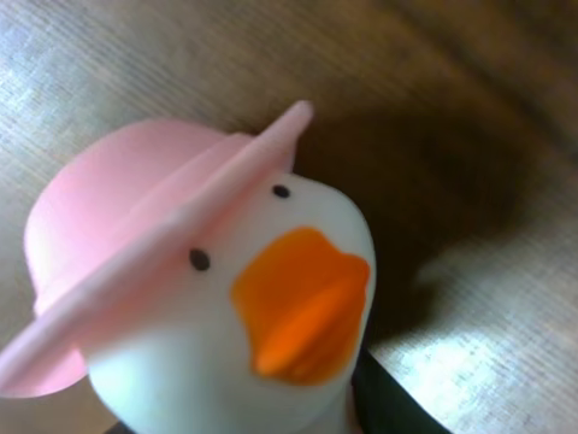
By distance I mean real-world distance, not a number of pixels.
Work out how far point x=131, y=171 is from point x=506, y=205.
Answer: 73 millimetres
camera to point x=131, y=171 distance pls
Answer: 73 millimetres
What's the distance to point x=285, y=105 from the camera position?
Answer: 81 millimetres
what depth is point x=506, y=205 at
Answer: 77 millimetres
